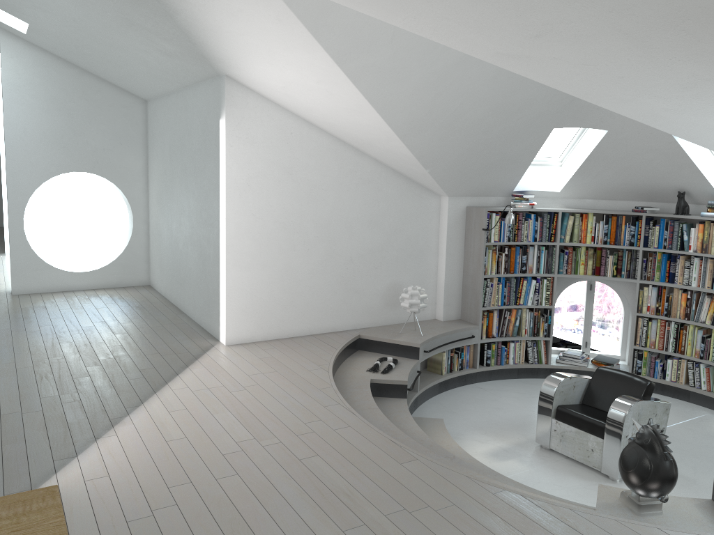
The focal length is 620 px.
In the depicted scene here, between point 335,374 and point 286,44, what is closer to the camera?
point 286,44

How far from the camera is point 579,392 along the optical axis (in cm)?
570

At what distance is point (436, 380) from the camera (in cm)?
682

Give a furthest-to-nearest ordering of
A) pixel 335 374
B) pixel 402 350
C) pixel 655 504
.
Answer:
pixel 402 350 > pixel 335 374 > pixel 655 504

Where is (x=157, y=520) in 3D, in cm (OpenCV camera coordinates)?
(-101, 137, 312)

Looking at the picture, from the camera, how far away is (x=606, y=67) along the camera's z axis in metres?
3.03

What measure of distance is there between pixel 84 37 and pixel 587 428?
6213mm

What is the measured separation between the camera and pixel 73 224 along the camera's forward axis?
472 inches

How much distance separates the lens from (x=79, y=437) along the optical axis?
4.02 meters

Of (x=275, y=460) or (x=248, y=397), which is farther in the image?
(x=248, y=397)

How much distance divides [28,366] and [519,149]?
5111mm

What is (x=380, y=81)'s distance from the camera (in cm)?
473

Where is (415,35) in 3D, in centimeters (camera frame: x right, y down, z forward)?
(41, -150, 434)

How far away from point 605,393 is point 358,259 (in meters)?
2.79

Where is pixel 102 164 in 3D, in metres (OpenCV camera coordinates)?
(-3.47, -1.16, 8.44)

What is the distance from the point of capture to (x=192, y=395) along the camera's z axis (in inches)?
189

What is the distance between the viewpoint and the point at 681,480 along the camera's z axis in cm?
509

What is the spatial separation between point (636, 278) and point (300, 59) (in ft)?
15.8

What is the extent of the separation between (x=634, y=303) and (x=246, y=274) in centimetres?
465

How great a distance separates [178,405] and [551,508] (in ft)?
8.83

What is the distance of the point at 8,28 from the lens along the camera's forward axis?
7531 mm

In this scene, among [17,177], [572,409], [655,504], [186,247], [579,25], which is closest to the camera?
[579,25]

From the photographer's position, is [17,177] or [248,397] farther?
[17,177]
